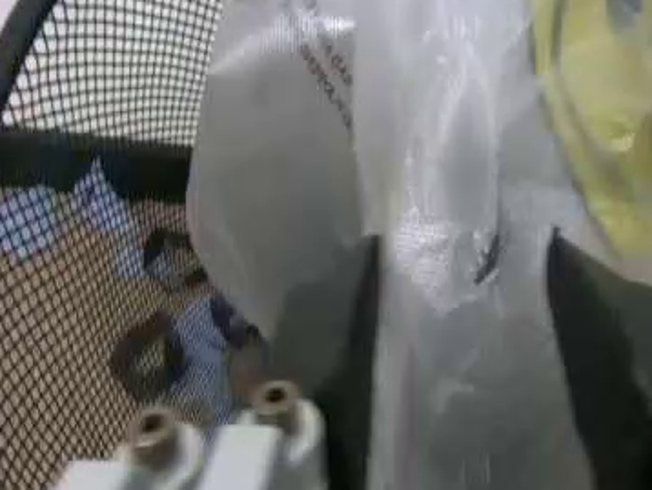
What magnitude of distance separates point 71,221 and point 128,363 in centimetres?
12.2

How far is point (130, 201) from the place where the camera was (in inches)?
22.17

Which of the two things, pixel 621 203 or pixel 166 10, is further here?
pixel 166 10

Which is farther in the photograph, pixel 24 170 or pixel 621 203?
pixel 24 170

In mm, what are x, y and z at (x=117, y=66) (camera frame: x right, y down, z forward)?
(-161, -105, 503)

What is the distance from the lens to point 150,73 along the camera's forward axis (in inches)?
19.88

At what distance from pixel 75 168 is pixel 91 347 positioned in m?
0.128

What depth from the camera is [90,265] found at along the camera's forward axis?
0.532 metres

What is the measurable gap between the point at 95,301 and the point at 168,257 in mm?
63

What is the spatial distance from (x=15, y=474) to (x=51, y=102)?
0.221 m

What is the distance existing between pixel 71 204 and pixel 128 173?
0.170 feet

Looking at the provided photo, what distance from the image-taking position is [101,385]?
1.568ft

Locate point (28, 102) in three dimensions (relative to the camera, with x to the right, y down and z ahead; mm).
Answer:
(-236, -85, 523)

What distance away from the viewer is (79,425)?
461mm

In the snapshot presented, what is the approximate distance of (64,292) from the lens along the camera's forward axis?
0.516m

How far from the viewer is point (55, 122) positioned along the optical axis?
534mm

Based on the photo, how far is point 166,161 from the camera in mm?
552

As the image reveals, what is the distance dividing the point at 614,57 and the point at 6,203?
0.530 metres

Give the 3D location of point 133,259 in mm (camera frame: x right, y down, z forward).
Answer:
(-161, 10, 537)

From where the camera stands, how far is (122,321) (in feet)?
1.667
